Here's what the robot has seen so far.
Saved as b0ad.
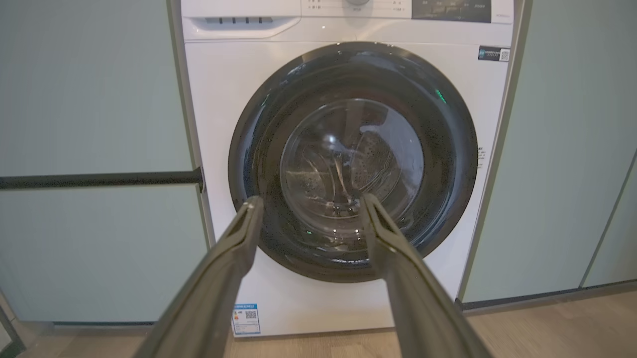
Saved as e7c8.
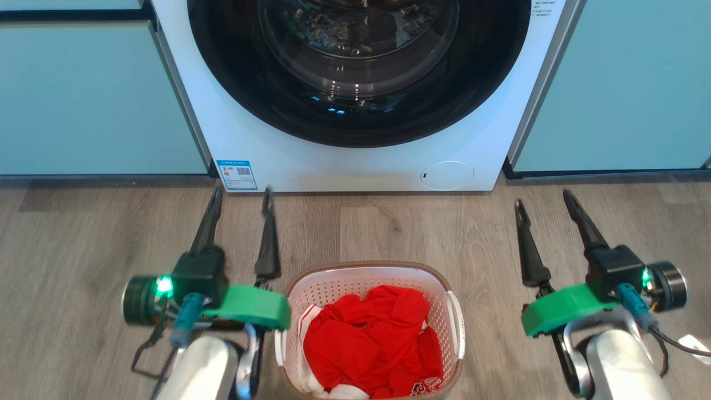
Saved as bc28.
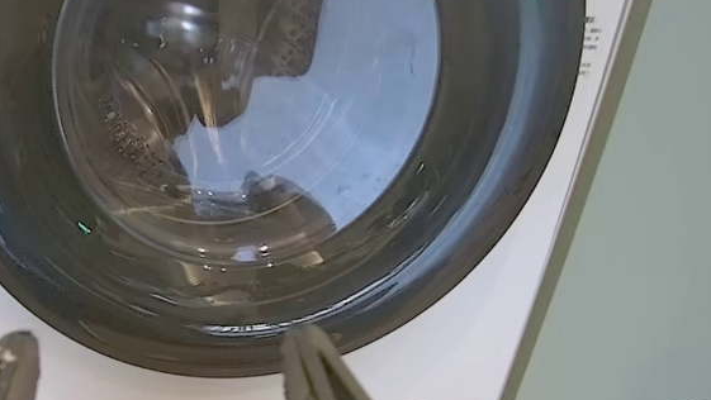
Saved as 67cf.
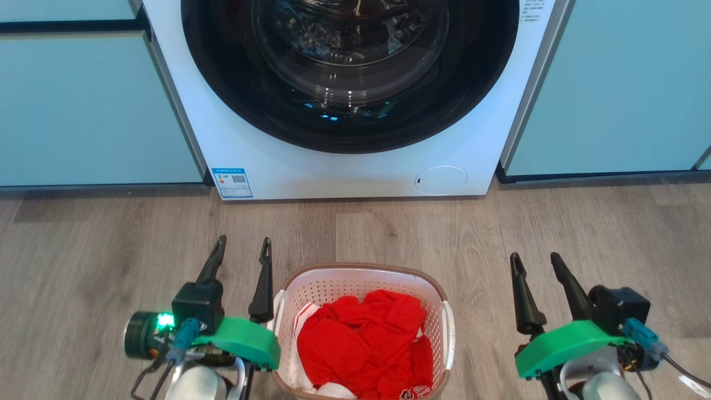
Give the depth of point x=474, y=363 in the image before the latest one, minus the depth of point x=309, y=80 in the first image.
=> 0.27 metres.
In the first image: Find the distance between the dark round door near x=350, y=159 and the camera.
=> 0.51 metres.
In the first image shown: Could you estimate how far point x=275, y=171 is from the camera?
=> 0.49 metres.
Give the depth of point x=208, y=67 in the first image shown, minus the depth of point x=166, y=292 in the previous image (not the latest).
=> -0.09 metres.
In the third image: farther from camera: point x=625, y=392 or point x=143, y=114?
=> Point x=625, y=392.
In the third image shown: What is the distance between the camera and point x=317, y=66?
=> 0.51 metres.
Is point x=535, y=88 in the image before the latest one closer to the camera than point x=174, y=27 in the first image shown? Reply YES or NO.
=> NO.
